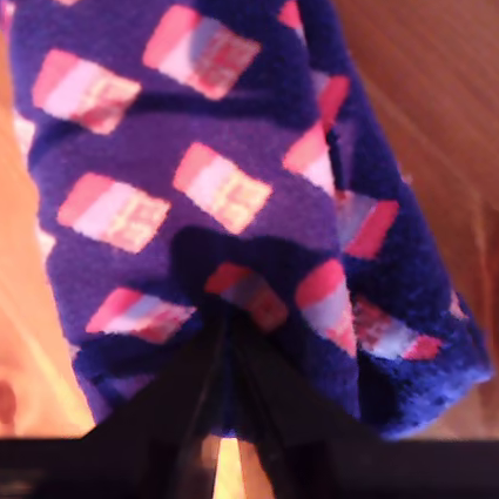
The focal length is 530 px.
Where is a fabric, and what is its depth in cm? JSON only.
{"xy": [209, 161], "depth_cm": 11.4}
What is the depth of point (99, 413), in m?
0.13
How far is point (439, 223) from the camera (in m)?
0.14
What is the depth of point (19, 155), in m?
0.19
